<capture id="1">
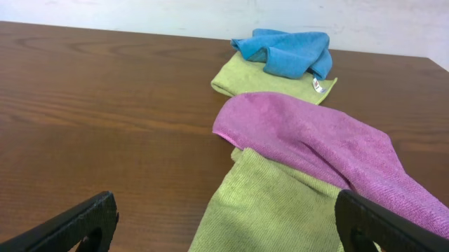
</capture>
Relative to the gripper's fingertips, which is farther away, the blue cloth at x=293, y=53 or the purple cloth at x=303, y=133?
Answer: the blue cloth
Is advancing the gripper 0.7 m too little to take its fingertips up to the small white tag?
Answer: no
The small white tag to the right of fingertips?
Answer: yes
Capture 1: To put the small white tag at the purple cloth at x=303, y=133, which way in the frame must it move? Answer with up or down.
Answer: down
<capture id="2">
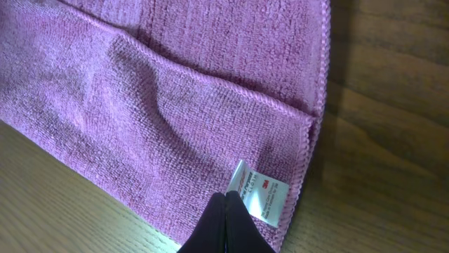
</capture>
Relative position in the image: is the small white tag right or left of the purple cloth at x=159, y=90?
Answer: right
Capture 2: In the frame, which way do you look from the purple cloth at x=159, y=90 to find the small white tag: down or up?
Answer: down
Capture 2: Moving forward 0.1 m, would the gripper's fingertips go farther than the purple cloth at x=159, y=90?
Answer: yes
